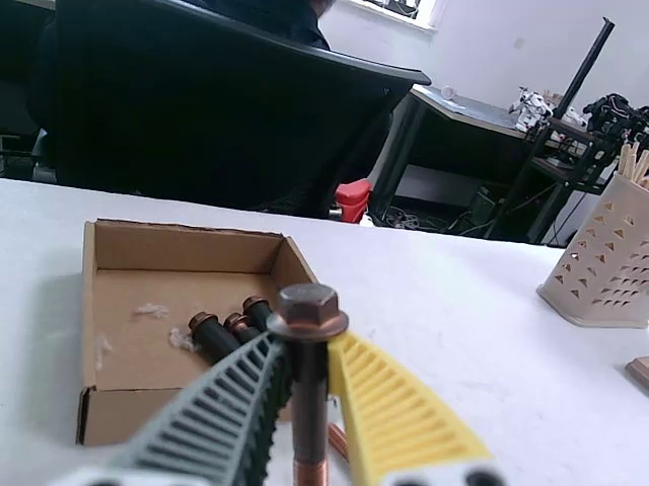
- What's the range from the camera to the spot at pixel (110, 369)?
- 0.28 m
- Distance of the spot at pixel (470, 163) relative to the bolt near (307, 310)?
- 2.64 m
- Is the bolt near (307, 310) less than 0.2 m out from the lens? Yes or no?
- yes
